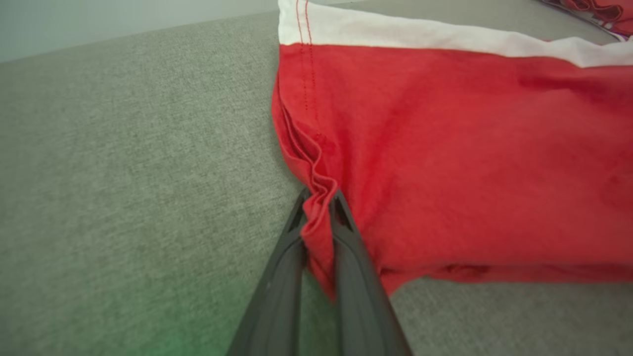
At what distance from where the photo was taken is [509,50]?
17.1 centimetres
